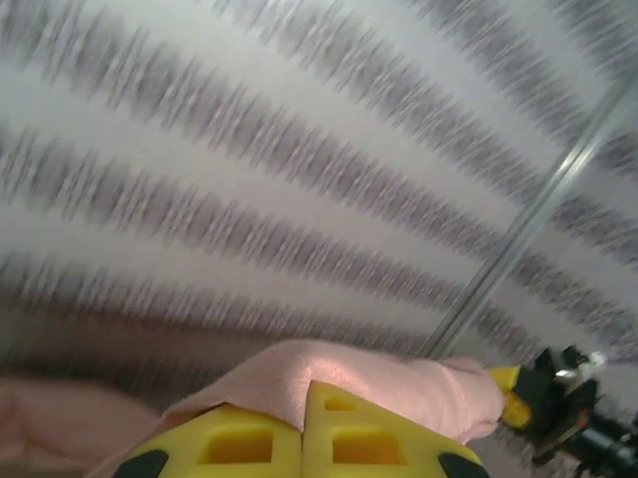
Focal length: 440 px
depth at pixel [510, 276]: 91.6 centimeters
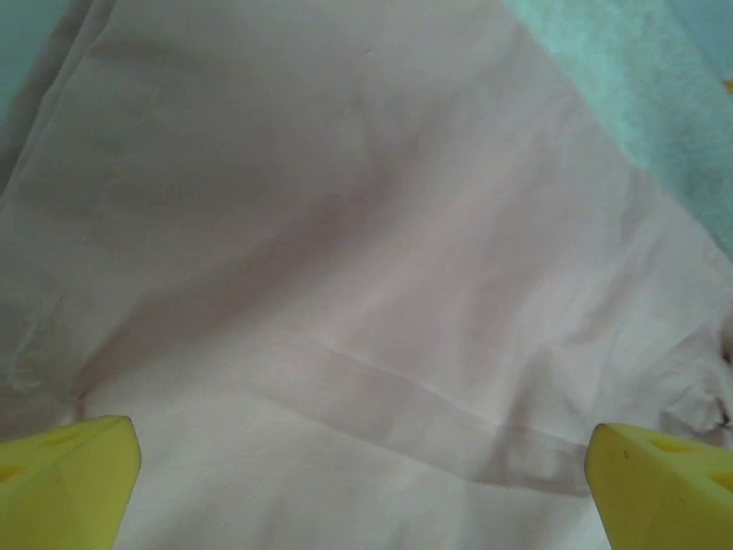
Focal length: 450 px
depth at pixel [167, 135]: 14.0 centimeters
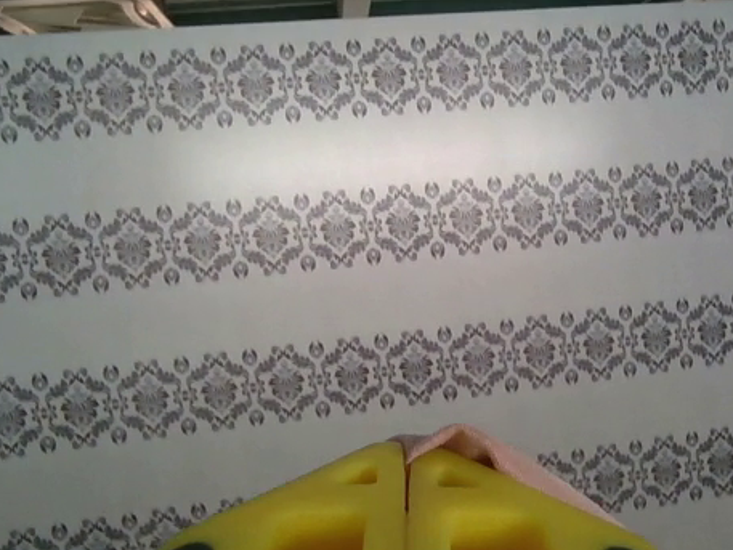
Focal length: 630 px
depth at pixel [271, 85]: 55.9 centimeters
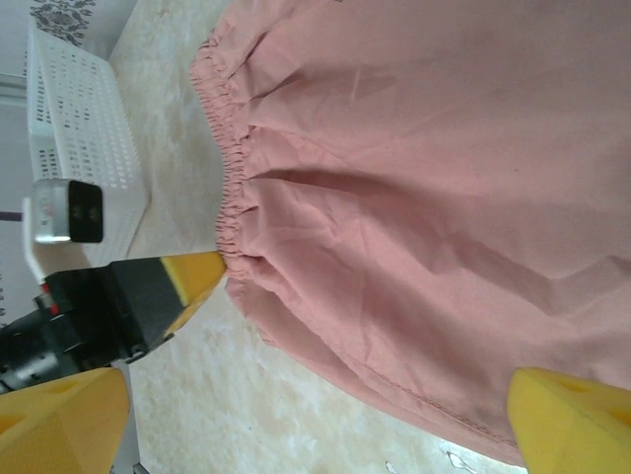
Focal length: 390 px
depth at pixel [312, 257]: 21.9 centimeters
